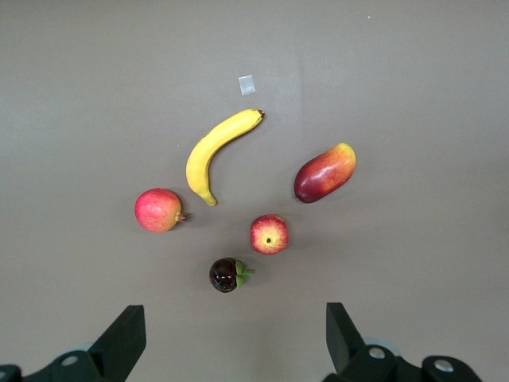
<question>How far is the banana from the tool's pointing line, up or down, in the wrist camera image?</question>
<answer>up: 15.6 centimetres</answer>
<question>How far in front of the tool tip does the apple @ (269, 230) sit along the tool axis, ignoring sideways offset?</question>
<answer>35.5 centimetres</answer>
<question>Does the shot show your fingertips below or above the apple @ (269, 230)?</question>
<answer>below</answer>
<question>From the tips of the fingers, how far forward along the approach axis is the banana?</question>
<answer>36.9 centimetres</answer>
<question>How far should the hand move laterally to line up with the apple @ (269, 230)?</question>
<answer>right: 3.0 centimetres</answer>
